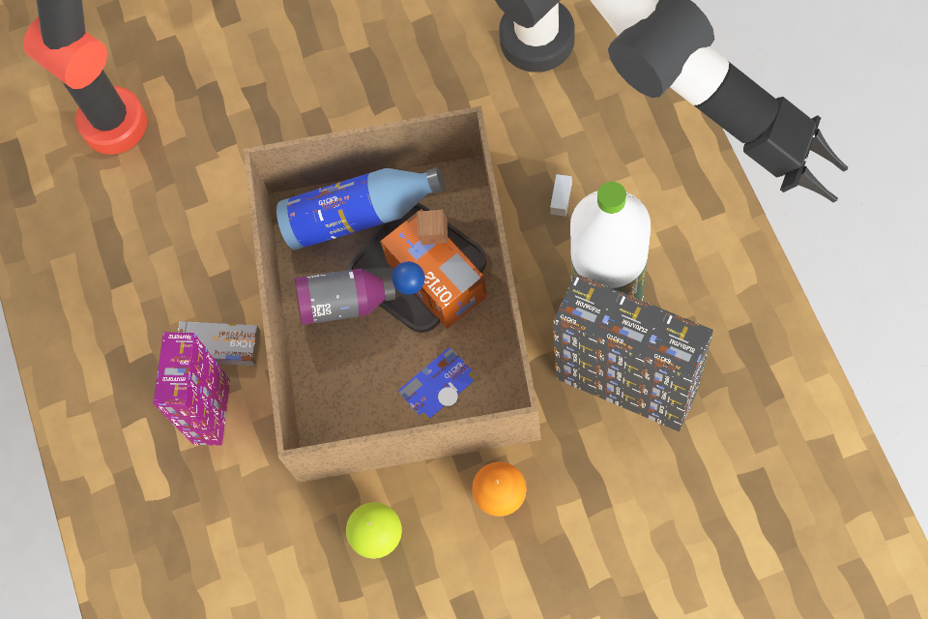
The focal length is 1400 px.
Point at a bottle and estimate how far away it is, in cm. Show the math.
Pixel: (340, 295)
Endpoints: (298, 301), (394, 287)
Size in the image = √((394 - 298)² + (301 - 287)²) = 97 px
Real size ≈ 12.0 cm
Depth = focal length × real size / size in the image = 1400 × 12.0 / 97 = 173.2 cm
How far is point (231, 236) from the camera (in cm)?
182.5
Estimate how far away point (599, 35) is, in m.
1.889
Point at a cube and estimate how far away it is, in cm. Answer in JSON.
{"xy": [432, 227], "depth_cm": 168.6}
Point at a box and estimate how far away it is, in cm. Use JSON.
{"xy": [191, 389], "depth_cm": 158.8}
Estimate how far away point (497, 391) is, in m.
1.718
